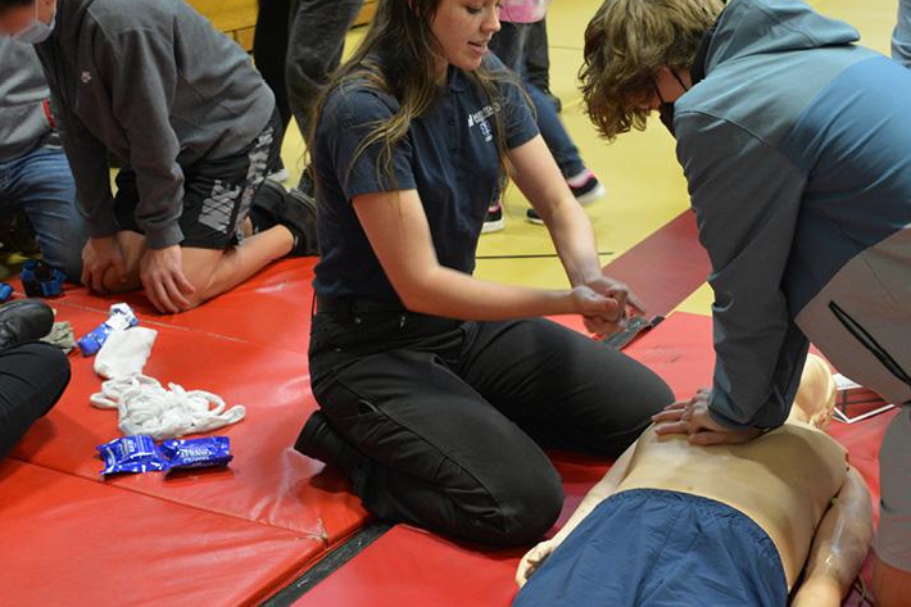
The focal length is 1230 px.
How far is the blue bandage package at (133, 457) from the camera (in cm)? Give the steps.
Edges: (99, 458), (163, 450)
True size ≈ 13.9 cm
Size in pixels = √((163 - 99)² + (458 - 450)²) = 64 px
Depth = focal length · true size / size in pixels = 1230 · 13.9 / 64 = 267.1 cm
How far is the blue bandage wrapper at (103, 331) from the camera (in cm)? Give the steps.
Edges: (77, 349), (133, 310)
True size ≈ 18.0 cm
Size in pixels = √((133 - 77)² + (349 - 310)²) = 68 px
Depth = focal length · true size / size in pixels = 1230 · 18.0 / 68 = 325.6 cm
